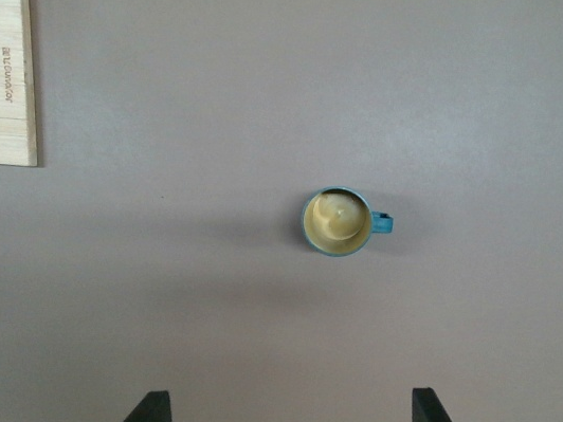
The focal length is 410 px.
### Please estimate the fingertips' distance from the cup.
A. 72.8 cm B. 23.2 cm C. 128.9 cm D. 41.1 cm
D

